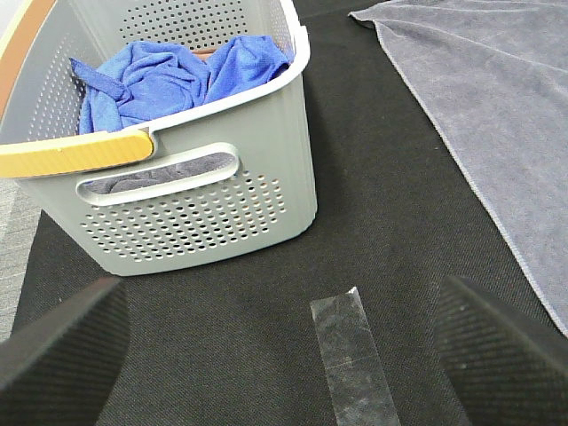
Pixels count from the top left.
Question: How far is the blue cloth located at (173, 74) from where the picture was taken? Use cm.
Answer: 54.4 cm

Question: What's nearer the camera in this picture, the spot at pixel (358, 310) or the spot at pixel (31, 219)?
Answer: the spot at pixel (358, 310)

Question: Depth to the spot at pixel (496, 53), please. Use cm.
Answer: 57.2 cm

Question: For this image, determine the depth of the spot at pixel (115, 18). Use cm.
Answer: 59.0 cm

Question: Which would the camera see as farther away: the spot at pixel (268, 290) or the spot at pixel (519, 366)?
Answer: the spot at pixel (268, 290)

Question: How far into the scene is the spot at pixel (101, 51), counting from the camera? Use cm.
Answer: 59.5 cm

